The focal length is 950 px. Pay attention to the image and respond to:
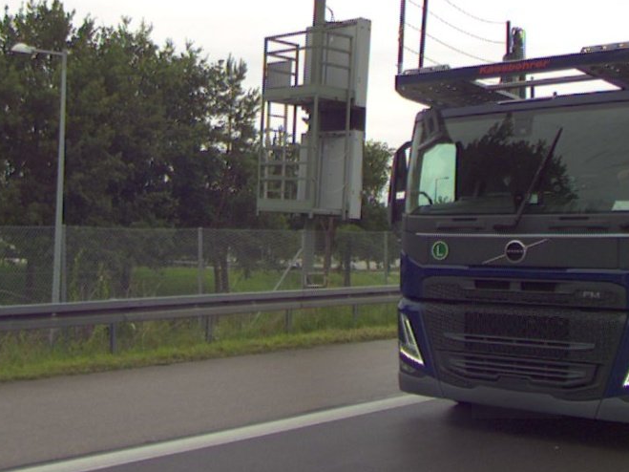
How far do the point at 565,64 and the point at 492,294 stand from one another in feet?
6.14

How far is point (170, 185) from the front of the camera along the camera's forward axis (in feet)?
148

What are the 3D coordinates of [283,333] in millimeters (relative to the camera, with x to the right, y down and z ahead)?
(-539, 1498, 15284)

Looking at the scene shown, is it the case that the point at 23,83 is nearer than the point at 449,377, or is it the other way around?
the point at 449,377

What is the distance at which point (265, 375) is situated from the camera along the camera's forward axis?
11.0 metres

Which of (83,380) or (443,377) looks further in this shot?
(83,380)

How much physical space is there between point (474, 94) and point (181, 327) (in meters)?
6.52

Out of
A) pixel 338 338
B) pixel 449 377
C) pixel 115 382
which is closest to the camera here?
pixel 449 377

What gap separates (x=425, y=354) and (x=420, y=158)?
184 cm

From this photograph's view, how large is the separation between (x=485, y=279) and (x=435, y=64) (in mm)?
1830

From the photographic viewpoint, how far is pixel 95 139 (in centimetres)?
3653

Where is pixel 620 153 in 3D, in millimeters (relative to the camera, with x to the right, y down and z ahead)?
(2892, -774, 9939)

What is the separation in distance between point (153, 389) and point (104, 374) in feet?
4.31

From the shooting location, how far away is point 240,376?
10.9 metres

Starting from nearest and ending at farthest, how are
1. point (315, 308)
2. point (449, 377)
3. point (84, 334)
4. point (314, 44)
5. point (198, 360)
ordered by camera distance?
point (449, 377)
point (198, 360)
point (84, 334)
point (315, 308)
point (314, 44)

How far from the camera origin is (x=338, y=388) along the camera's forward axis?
10.2 metres

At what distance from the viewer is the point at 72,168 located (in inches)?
1474

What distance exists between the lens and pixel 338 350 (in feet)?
45.7

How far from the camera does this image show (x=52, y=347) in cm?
1237

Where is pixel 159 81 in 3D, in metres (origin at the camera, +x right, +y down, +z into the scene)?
(-7.53, -7.22, 45.69)

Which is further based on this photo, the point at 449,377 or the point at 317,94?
the point at 317,94

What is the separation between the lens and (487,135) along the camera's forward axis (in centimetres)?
975

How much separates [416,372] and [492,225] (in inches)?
59.1
